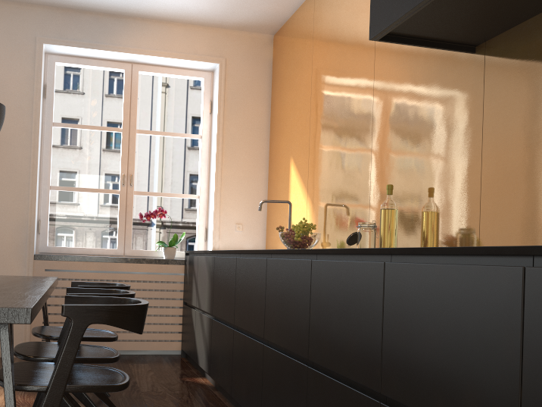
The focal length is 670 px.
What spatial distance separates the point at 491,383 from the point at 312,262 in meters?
1.18

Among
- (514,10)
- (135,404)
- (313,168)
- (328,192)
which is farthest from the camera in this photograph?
(313,168)

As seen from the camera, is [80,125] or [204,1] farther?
[80,125]

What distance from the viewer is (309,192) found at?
4765 mm

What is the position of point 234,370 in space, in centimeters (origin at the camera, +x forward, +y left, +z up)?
(364, 20, -92)

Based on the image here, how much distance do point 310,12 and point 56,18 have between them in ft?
6.77

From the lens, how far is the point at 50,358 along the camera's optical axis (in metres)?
2.71

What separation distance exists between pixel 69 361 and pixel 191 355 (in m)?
2.94

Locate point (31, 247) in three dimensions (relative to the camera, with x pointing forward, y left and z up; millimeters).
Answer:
(5240, 1892, -347)

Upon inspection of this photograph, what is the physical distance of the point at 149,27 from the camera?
5643mm

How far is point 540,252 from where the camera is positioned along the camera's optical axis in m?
1.29

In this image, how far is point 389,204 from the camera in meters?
3.23

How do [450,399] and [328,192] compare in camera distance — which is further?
[328,192]

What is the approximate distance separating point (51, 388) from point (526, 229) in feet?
5.70

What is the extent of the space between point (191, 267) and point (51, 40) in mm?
2135

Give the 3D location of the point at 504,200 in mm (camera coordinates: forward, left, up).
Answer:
(2574, -890, 10)

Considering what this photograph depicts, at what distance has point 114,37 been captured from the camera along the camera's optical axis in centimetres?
555

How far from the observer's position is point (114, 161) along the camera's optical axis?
55315mm

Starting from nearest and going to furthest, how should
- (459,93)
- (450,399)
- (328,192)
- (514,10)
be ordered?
1. (450,399)
2. (514,10)
3. (459,93)
4. (328,192)

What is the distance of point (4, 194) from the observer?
5.23 m

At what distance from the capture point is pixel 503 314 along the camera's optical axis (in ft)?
4.54

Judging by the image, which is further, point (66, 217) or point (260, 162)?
point (66, 217)

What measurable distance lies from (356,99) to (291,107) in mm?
1328
